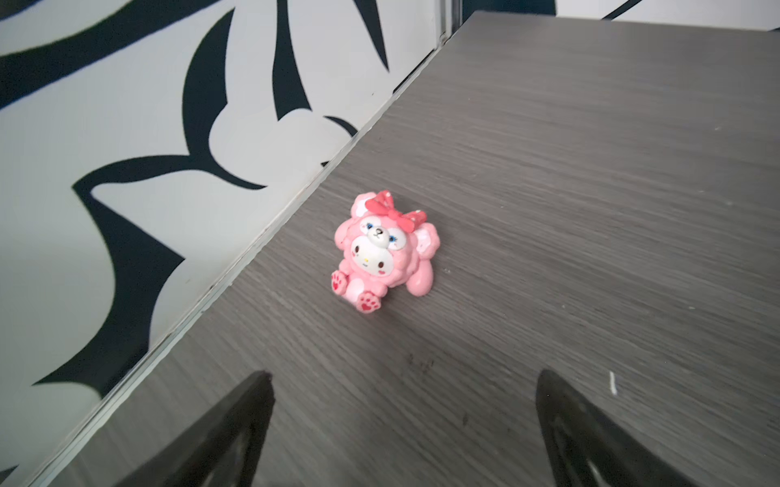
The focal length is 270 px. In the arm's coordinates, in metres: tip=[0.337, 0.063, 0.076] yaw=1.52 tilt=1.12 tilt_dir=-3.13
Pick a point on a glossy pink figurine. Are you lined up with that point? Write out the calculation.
Glossy pink figurine: pixel (381, 253)
Where the gripper would land, going straight down: (412, 409)
Gap right in the image: about -0.011 m
Gap up in the image: about 0.068 m
Image right, in the arm's axes = (cos(yaw), sin(yaw)) = (cos(1.52), sin(1.52)) = (0.051, 0.999)
Image up, in the arm's axes = (-sin(yaw), cos(yaw)) = (-0.999, 0.051)
Move = gap right * image right + gap up * image up = -0.011 * (0.051, 0.999) + 0.068 * (-0.999, 0.051) = (-0.068, -0.008) m
New position = tip + move = (0.337, 0.063) + (-0.068, -0.008) = (0.269, 0.055) m
Length of the move = sqrt((-0.068)^2 + (-0.008)^2) = 0.068 m
Lined up (within 0.02 m)? 0.068 >= 0.02, so no
